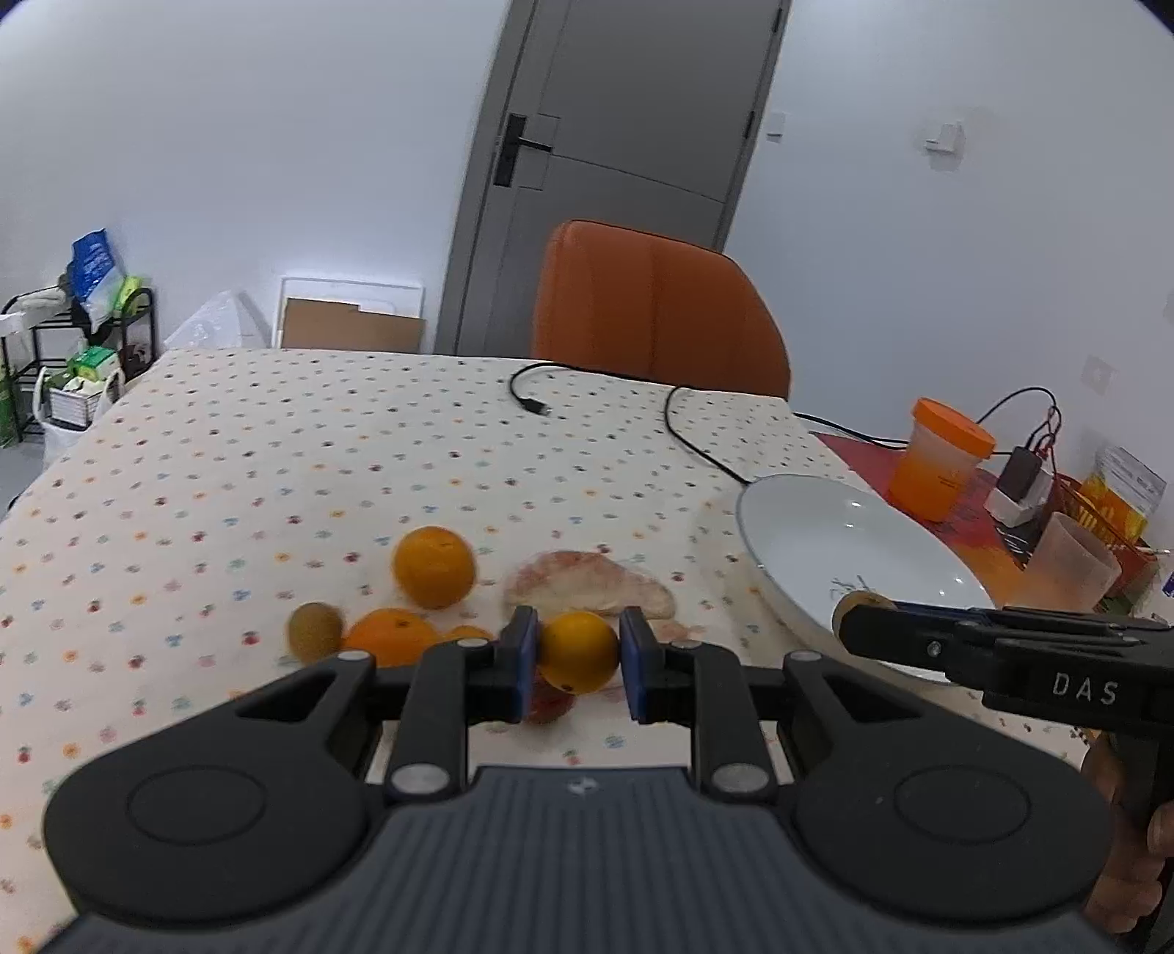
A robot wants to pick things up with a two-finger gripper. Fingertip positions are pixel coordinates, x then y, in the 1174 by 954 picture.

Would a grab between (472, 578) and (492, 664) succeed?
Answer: No

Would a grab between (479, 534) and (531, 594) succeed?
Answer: No

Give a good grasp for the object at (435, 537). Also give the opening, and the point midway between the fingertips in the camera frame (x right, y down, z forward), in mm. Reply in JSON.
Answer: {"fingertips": [[367, 589], [496, 585]], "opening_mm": 63, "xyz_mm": [-71, 47, 248]}

